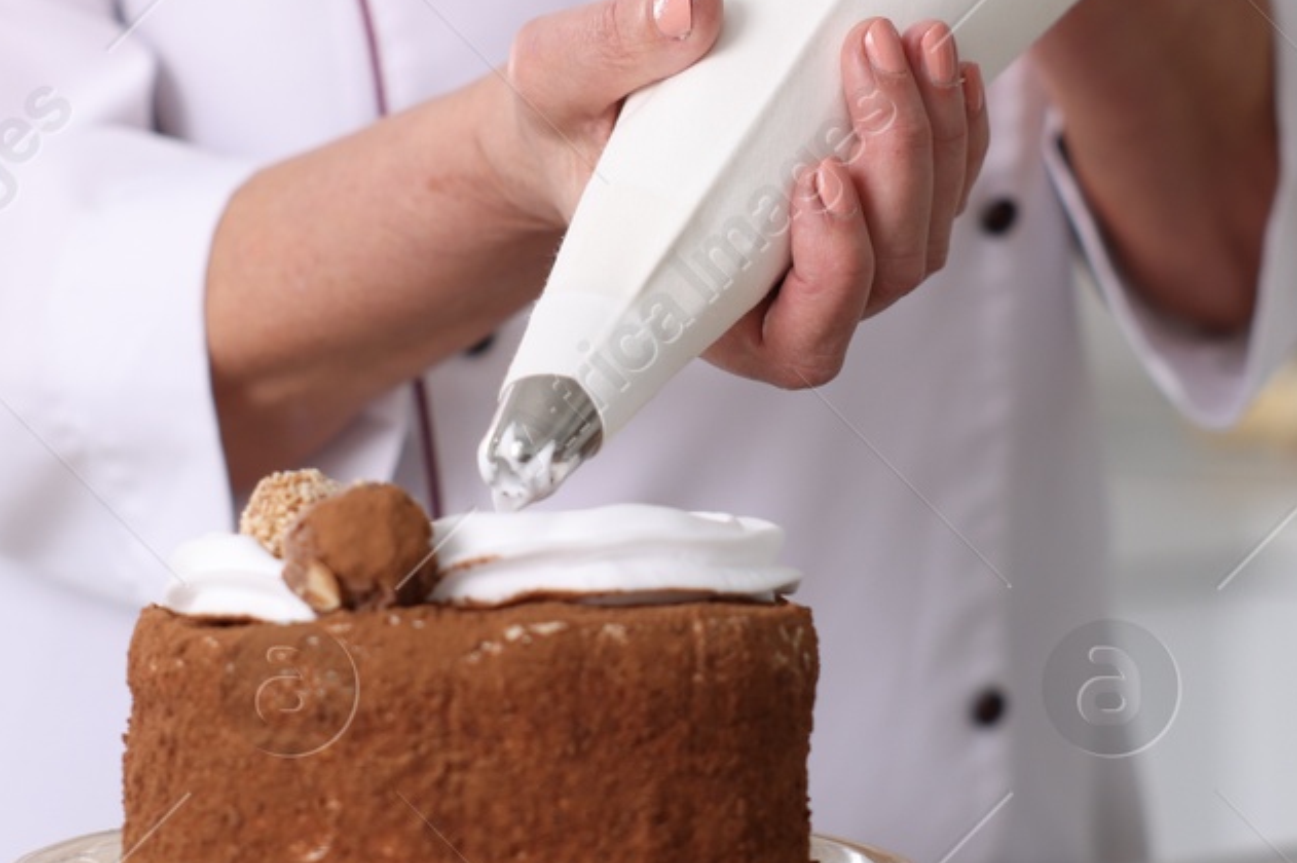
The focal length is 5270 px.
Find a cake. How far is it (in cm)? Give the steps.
Position in the image: (469, 718)
Edge pixels: (134, 726), (810, 705)
Apparent size = sqrt((810 - 134)^2 + (726 - 705)^2) = 676 px
True size: about 15.5 cm
Distance from the camera = focal length * true size / apparent size = 5270 * 15.5 / 676 = 120.8 cm
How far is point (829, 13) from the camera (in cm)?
127.3
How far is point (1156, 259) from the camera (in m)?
1.61
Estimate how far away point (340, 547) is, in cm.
120.7
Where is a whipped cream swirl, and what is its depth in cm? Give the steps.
Position in the image: (521, 564)
Edge pixels: (167, 590), (784, 551)
Apparent size = sqrt((784 - 167)^2 + (590 - 551)^2) = 618 px
True size: about 14.4 cm
Distance from the camera = focal length * true size / apparent size = 5270 * 14.4 / 618 = 122.8 cm
